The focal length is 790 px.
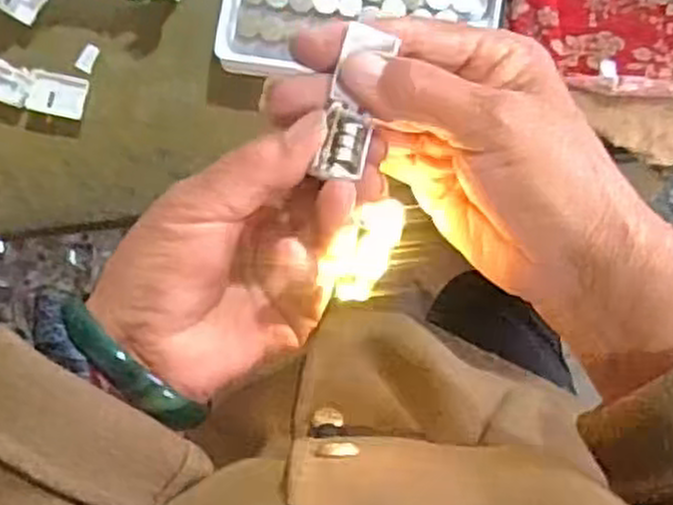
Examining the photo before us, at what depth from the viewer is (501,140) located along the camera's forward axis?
269mm

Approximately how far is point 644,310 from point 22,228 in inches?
11.68

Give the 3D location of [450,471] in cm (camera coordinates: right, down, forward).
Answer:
(4.0, 7.8, 27.3)

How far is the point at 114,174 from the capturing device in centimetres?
39.7

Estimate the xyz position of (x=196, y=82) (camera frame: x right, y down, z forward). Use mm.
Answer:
(-68, -82, 401)

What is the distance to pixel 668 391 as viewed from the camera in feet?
0.898

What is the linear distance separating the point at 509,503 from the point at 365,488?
4.7cm

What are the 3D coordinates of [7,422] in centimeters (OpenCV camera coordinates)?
(-11.3, 5.9, 27.0)

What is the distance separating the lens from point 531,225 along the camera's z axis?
27.9cm

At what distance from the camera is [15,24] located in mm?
405

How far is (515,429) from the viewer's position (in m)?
0.399

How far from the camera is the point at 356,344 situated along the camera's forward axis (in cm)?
44.1

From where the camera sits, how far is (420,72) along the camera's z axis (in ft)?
0.907

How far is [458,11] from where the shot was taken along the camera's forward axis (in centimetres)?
38.6
